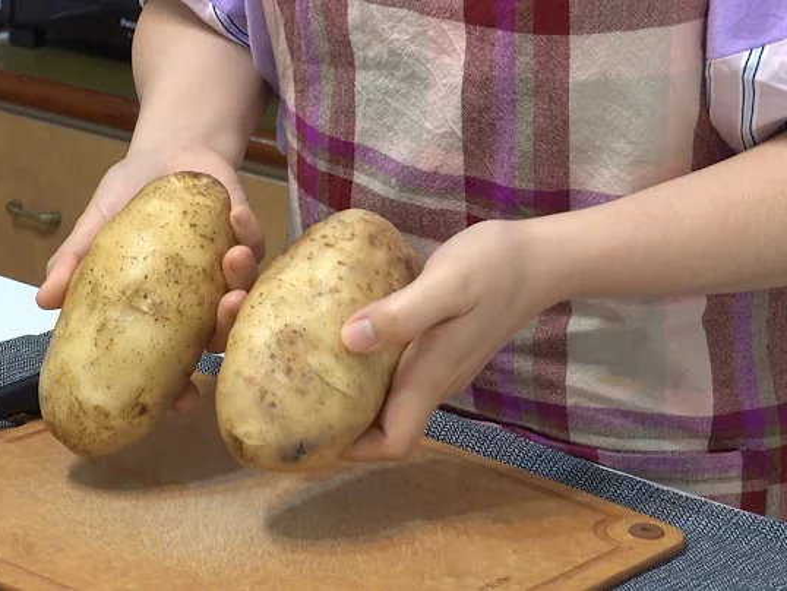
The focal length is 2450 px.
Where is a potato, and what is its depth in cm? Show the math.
Position in the image: (138, 316)
Edges: (73, 451), (202, 176)
Apparent size = sqrt((202 - 73)^2 + (451 - 176)^2) = 304 px
True size: about 15.7 cm
Distance from the camera = focal length * true size / apparent size = 2450 * 15.7 / 304 = 126.5 cm
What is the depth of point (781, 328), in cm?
135.2
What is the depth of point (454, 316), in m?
1.20
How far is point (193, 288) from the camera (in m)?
1.27
